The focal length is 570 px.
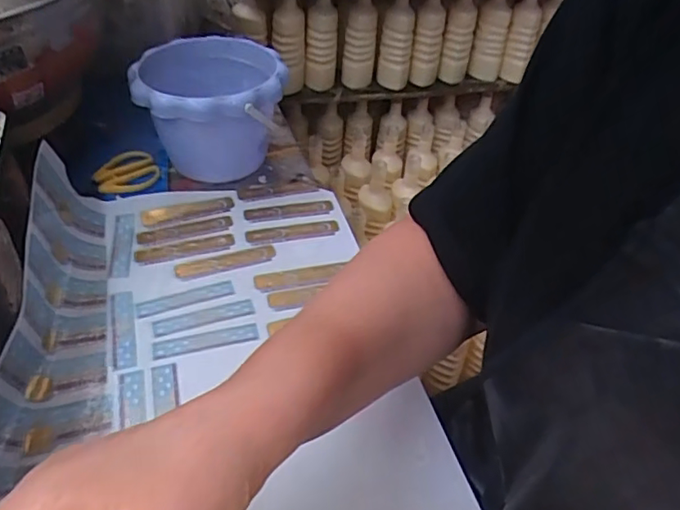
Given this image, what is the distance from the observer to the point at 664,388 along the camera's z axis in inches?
8.69

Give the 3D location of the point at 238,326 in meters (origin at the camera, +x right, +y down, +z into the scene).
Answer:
(-0.084, 0.059, 0.473)

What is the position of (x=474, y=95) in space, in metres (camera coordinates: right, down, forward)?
(0.347, -0.412, 1.459)

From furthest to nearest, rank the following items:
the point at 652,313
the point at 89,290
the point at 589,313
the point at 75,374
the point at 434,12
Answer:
the point at 434,12 > the point at 89,290 > the point at 75,374 > the point at 589,313 > the point at 652,313

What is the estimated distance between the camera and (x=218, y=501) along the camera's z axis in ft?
0.66

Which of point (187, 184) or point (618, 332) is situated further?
point (187, 184)

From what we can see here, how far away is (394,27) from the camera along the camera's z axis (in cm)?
132.2

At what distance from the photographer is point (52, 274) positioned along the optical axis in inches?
18.35

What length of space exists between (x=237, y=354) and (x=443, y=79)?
115.3cm

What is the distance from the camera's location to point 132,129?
0.69m

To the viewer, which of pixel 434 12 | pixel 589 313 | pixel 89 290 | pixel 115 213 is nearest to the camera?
pixel 589 313

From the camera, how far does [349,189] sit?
128.8cm

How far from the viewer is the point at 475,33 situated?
137.1cm

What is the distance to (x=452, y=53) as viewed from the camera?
138.1cm

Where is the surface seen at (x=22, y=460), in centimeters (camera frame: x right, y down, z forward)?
(-21.2, 13.7, 38.1)

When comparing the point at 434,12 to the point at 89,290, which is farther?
the point at 434,12

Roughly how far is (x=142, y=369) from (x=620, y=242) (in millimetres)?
349

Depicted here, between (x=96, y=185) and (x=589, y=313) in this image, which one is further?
(x=96, y=185)

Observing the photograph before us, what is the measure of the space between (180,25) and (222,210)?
1.228 ft

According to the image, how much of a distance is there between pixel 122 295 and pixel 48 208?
97mm

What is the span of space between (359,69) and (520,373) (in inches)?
47.31

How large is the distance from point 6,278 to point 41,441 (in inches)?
4.50

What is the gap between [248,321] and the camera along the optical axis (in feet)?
1.57
